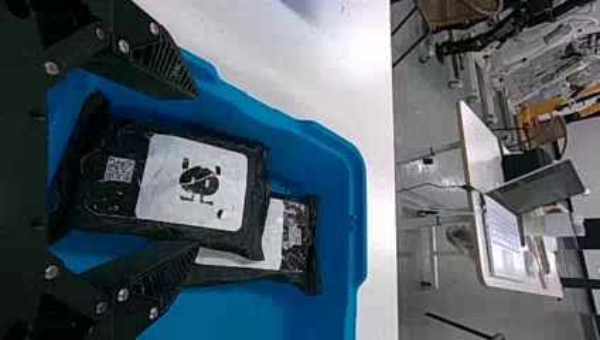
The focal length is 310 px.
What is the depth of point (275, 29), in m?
0.356
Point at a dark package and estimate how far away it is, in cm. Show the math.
Location: (173, 180)
Edges: (78, 164), (268, 197)
Apparent size = sqrt((268 - 78)^2 + (197 - 164)^2) = 193 px
Physical size ≈ 12.3 cm
Depth = focal length * physical size / apparent size = 310 * 12.3 / 193 = 19.8 cm
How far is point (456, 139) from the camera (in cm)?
299.5
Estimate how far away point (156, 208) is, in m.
0.178
